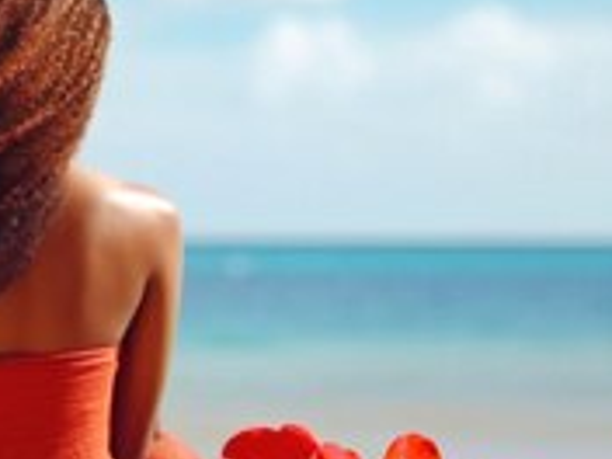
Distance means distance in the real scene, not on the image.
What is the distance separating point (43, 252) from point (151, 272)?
0.74 ft

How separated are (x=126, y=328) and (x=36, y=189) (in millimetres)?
378

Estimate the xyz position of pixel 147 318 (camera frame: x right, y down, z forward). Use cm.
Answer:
(-29, 16, 402)

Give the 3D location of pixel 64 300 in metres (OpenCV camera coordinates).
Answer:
(-0.43, 0.13, 3.87)

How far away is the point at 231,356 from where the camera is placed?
24.1 m

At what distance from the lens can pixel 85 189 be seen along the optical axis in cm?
387

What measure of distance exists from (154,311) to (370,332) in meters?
25.4

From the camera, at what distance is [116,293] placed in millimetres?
3928

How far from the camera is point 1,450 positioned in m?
3.92

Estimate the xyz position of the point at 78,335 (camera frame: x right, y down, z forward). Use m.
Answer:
(-0.41, 0.19, 3.90)

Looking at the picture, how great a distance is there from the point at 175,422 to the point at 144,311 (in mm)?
11079

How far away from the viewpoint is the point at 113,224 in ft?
12.7

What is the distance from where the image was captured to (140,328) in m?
4.03

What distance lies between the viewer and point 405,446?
2.84 metres

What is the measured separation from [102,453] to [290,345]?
2193 centimetres

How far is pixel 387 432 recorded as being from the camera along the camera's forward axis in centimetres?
1479

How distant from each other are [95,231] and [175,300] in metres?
0.25

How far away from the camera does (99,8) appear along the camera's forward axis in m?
3.85
